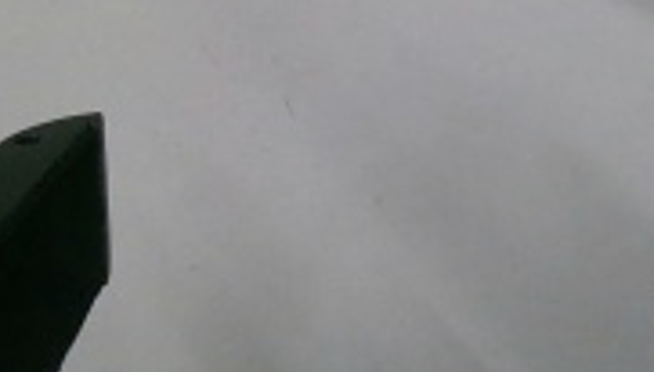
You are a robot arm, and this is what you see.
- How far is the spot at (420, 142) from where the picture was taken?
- 16 centimetres
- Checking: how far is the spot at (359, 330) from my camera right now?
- 14 centimetres
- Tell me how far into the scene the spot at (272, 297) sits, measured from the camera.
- 15 centimetres
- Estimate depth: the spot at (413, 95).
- 17 centimetres
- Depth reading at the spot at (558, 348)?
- 14 centimetres
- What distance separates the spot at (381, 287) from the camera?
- 15 centimetres
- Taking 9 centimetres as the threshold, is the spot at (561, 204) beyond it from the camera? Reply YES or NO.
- YES
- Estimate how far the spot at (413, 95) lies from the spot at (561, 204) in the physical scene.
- 4 centimetres
